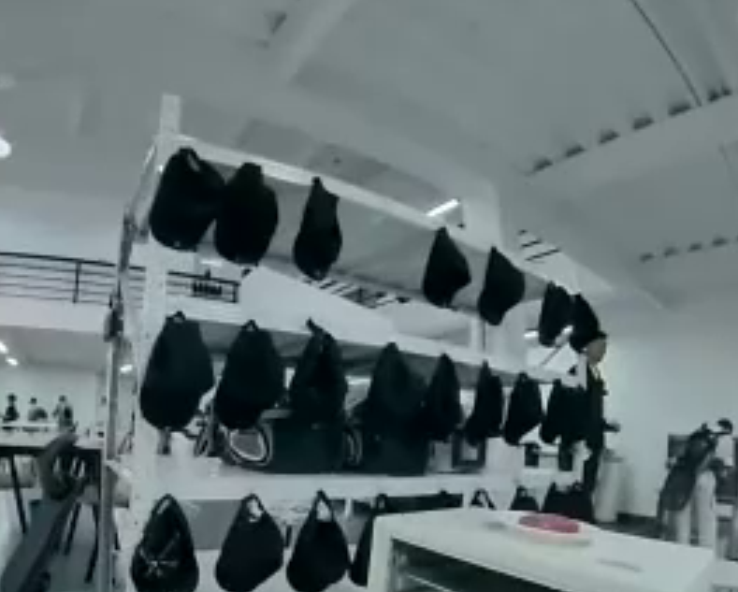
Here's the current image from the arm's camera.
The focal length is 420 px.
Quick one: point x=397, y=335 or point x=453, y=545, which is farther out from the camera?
Point x=397, y=335 is the more distant one.
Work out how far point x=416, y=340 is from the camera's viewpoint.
I'd estimate 1.38 meters.
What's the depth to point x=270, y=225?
1.07 meters.
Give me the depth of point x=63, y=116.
About 4.41 meters from the camera.
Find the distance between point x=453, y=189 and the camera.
The camera is 2.87 meters from point x=453, y=189.
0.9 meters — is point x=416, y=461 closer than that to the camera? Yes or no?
no
